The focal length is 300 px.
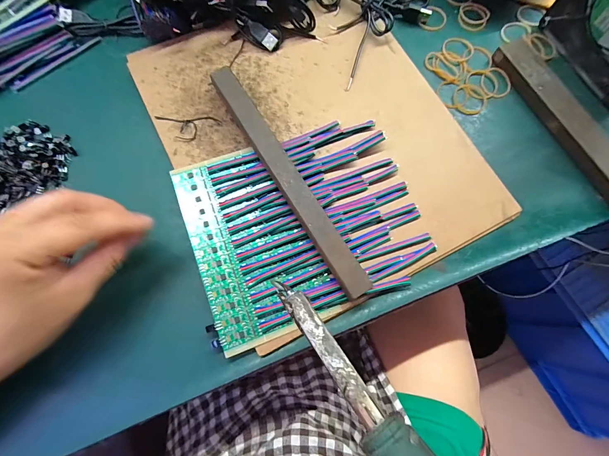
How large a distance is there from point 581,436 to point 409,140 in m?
1.230

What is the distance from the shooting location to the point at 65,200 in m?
0.188

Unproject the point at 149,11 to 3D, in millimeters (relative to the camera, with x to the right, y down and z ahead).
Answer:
(-146, -204, 283)

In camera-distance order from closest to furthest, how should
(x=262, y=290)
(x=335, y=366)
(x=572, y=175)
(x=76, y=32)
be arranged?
(x=335, y=366) → (x=262, y=290) → (x=572, y=175) → (x=76, y=32)

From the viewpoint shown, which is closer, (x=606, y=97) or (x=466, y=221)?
(x=466, y=221)

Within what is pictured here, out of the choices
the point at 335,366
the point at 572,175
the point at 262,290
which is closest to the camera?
the point at 335,366

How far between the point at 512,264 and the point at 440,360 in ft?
1.708

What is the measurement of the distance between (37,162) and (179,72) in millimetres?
153

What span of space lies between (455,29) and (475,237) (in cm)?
23.5

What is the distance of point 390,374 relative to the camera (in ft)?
1.232

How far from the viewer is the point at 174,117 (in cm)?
28.8

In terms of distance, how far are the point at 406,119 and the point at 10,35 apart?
39.6cm

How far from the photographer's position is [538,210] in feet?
0.905

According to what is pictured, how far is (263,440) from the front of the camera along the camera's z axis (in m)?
0.359

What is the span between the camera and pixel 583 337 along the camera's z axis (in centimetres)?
69.6

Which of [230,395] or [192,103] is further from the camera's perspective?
[230,395]

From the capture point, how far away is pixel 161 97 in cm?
29.4

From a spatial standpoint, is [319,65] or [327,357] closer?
[327,357]

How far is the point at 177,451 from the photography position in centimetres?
37.4

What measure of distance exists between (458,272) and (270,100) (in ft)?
0.769

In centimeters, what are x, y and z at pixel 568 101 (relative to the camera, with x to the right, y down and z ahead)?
(25.2, -12.1, 28.7)

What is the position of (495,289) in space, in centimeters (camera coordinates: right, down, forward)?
(49.4, 16.0, 77.8)

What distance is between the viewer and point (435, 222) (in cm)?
26.4
